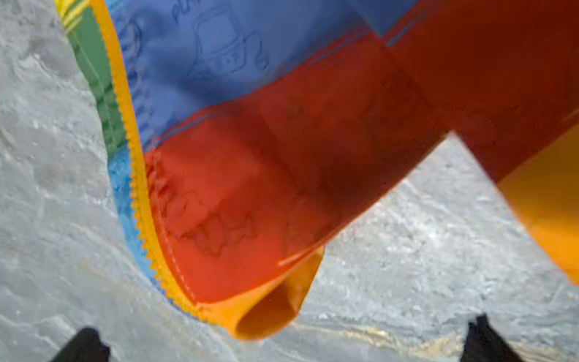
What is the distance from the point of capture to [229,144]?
15.5 centimetres

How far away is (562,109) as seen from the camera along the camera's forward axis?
0.13 metres

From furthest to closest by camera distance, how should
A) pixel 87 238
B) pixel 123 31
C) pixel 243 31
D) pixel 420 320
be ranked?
pixel 87 238 → pixel 420 320 → pixel 123 31 → pixel 243 31

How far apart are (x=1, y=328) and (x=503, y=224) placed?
0.800 ft

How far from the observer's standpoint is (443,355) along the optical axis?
0.652ft

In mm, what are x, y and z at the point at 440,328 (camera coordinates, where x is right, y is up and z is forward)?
(55, -49, 196)

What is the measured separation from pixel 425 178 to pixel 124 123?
0.11m

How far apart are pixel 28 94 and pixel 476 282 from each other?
0.658 feet

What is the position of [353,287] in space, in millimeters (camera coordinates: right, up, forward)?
(24, -36, 201)

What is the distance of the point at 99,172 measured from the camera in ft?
0.72

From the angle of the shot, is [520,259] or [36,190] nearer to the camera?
[520,259]

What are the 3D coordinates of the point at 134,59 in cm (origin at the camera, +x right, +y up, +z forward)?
(-5.7, 4.2, 17.5)

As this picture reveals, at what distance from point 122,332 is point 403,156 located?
0.17m

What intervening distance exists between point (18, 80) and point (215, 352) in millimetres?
143

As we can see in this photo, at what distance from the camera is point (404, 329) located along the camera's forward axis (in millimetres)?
200

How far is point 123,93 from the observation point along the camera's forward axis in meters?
0.18

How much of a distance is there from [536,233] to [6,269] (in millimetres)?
238

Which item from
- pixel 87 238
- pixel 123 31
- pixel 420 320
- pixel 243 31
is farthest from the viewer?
pixel 87 238

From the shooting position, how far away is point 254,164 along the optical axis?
0.495 ft

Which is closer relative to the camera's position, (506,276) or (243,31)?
(243,31)

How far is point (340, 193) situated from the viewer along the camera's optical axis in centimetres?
14.3

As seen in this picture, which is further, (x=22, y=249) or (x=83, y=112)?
(x=22, y=249)

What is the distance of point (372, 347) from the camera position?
0.21 m
